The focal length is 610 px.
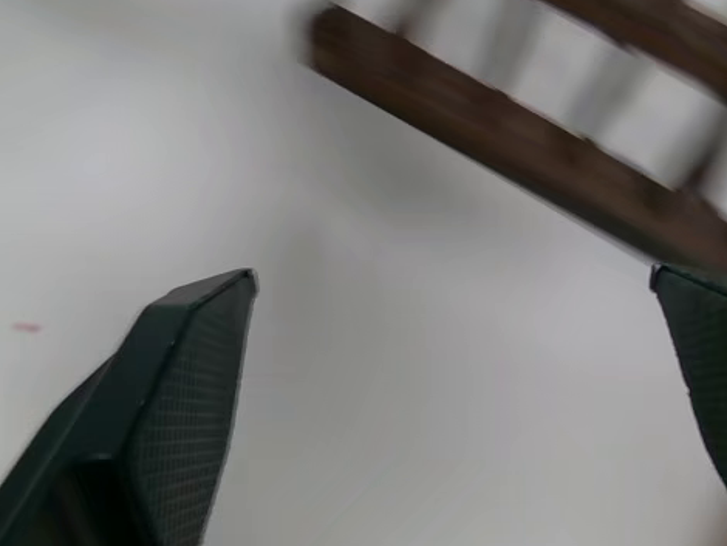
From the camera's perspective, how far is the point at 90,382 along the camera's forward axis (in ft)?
0.23

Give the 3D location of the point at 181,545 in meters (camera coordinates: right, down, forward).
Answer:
(-0.021, 0.031, 0.073)

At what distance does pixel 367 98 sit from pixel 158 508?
21.2 cm

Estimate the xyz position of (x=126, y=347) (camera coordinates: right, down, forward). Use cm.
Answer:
(-2.8, 0.9, 7.3)

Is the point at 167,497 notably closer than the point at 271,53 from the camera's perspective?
Yes

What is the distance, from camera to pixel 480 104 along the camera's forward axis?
242mm

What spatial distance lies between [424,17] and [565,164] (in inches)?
3.88

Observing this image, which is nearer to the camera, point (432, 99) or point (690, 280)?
point (690, 280)

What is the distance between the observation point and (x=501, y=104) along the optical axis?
0.24 meters

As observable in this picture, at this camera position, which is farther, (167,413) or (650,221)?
(650,221)

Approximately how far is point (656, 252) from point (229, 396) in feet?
0.66

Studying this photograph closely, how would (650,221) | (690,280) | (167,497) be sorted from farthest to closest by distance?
1. (650,221)
2. (690,280)
3. (167,497)

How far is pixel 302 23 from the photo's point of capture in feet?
0.88

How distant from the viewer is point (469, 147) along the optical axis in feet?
0.82

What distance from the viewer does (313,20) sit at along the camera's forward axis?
0.814ft

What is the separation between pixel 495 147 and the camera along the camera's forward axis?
242 mm

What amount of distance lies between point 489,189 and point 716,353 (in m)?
0.17

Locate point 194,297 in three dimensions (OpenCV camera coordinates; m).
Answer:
(-0.023, 0.003, 0.084)

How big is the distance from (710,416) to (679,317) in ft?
0.06

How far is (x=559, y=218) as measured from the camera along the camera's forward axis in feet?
0.81

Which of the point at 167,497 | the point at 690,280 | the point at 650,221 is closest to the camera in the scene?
the point at 167,497

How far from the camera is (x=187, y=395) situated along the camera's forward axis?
75 mm
